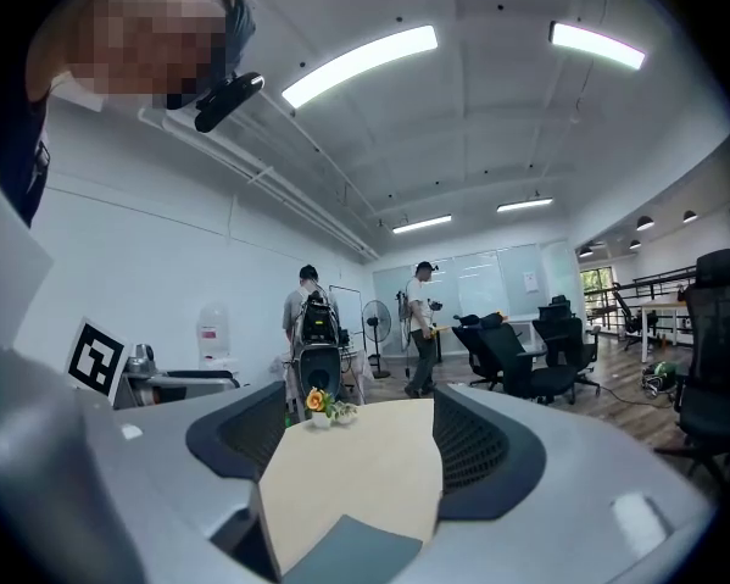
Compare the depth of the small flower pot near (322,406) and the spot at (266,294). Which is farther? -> The spot at (266,294), it's more distant.
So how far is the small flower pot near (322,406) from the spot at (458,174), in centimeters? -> 429.6 cm or so.
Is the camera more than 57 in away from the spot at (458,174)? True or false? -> true
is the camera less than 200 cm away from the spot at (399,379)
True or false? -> false
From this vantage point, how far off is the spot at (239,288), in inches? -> Roughly 69.7 in.
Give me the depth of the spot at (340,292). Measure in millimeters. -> Roughly 3176 mm.
